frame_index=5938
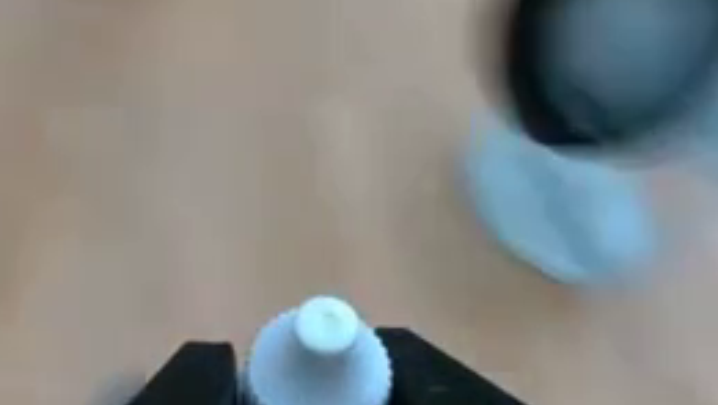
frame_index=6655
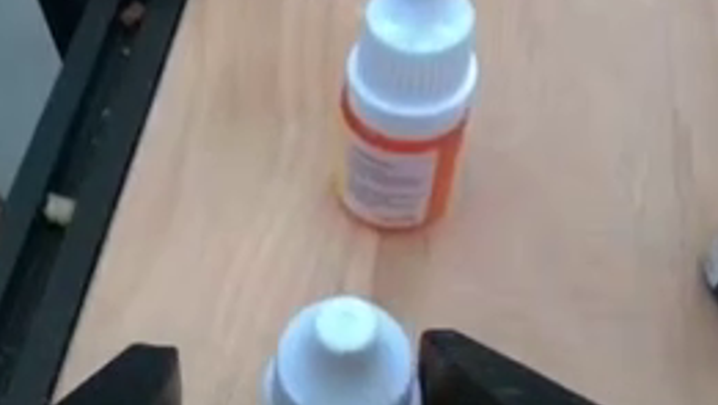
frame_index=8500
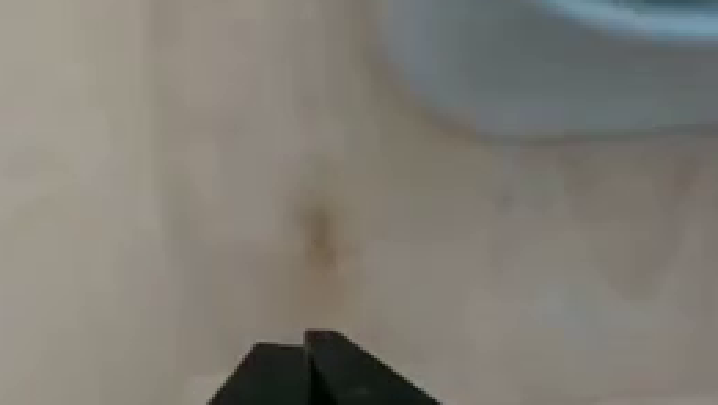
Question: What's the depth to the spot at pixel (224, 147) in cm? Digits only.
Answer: 15.0

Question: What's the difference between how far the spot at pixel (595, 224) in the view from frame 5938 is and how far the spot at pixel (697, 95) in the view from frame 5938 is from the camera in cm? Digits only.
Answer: 13.8

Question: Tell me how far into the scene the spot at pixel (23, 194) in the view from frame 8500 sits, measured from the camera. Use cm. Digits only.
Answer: 14.6

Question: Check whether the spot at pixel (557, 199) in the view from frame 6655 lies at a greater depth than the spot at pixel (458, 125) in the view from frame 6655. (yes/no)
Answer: yes

